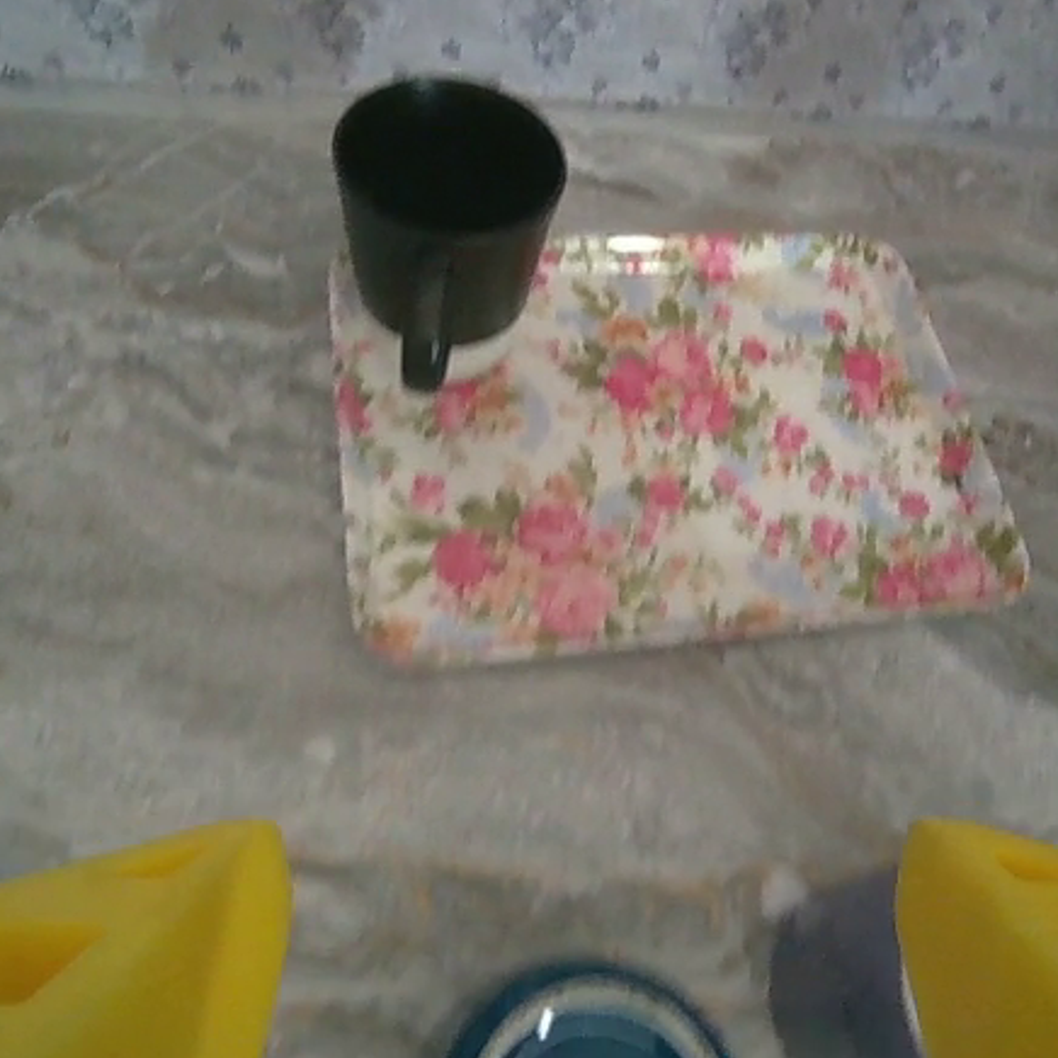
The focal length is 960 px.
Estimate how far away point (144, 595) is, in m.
0.362
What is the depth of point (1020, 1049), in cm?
6.8
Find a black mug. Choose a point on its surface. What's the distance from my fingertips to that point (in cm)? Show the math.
Where the fingertips would meet: at (593, 874), depth: about 9.3 cm
Black mug: at (452, 173), depth: about 39.6 cm
Forward = object depth - fingertip depth = 39.6 - 9.3 = 30.3 cm
Right of the fingertips: about -5.4 cm
Down from the fingertips: about -17.8 cm
Distance = sqrt(forward^2 + right^2 + down^2) = sqrt(30.3^2 + (-5.4)^2 + (-17.8)^2) = 35.6 cm
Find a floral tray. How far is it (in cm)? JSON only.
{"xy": [717, 442], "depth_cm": 43.9}
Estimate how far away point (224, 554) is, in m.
0.376
